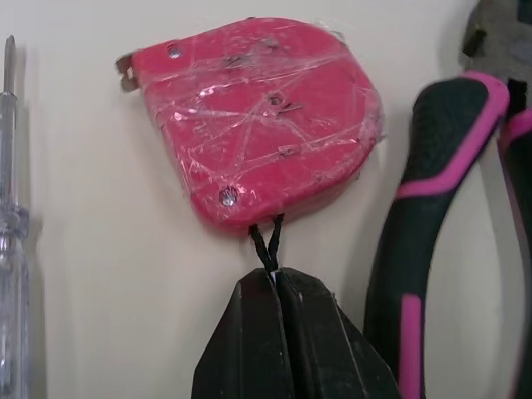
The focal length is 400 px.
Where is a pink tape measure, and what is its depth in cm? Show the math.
Position in the image: (259, 121)
Edges: (168, 152), (366, 75)
Span in pixels = sqrt((366 - 168)**2 + (152 - 75)**2) = 212 px
Physical span ~ 5.9 cm
Depth = focal length * physical span / span in pixels = 400 * 5.9 / 212 = 11.1 cm
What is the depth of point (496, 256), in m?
0.106
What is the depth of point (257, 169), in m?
0.098
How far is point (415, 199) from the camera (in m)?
0.101
